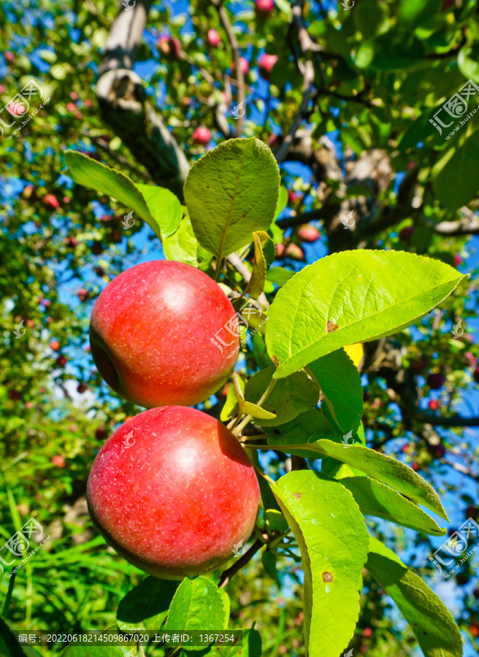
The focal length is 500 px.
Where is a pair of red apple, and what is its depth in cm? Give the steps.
Position in the image: (170, 444)
Opposite edges: (157, 260), (179, 576)
Size in the image = √((179 − 157)² + (576 − 260)²) = 317 px
True size ≈ 15.2 cm
Depth = focal length × true size / size in the image = 500 × 15.2 / 317 = 24.0 cm
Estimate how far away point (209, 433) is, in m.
0.237
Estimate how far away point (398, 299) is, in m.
0.206
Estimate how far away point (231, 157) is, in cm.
23.3
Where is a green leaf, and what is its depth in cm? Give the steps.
Position in the image: (352, 302)
Opposite edges: (266, 336), (448, 266)
Size in the image = √((448 − 266)² + (336 − 266)²) = 195 px
True size ≈ 8.4 cm
Depth = focal length × true size / size in the image = 500 × 8.4 / 195 = 21.5 cm
